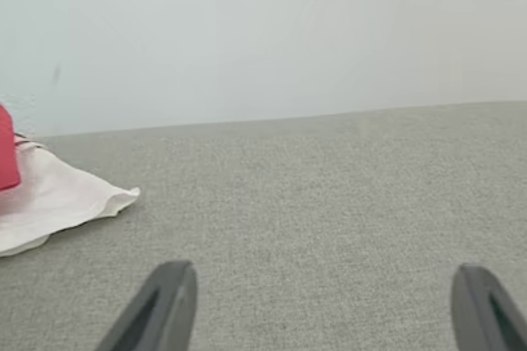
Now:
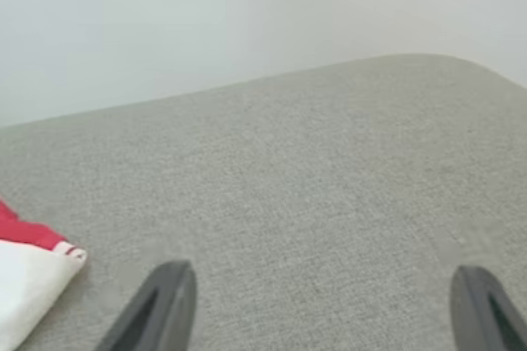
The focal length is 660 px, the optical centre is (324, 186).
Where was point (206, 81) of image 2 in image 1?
[318, 103]
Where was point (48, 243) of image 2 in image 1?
hidden
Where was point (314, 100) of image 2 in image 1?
[437, 142]
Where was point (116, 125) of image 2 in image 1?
[235, 144]
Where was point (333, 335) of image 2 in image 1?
out of view
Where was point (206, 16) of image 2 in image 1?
[328, 38]
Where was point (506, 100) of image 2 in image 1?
out of view
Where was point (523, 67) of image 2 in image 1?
out of view
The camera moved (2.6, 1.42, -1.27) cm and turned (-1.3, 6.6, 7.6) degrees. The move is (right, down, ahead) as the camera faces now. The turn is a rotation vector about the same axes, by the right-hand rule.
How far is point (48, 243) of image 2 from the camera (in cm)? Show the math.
Same point in image 1: hidden, so can't triangulate
Depth ≈ 27.5 cm
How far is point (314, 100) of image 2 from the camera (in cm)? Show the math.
Same point in image 1: (437, 142)
Lens distortion: small
Corrected for the turn = (437, 142) rotated by (1.3, -6.6, -7.6) degrees = (353, 118)
Parallax in x = 353 - 314 = 39 px
Pixels from centre = 353 - 324 = 29 px
Depth = (focal length * move right - pixels from centre * move ahead) / parallax = (660 * 2.6 - 29 * (-1.27)) / 39 = (1716 - (-36.83)) / 39 = 1752.83 / 39 = 44.9 cm
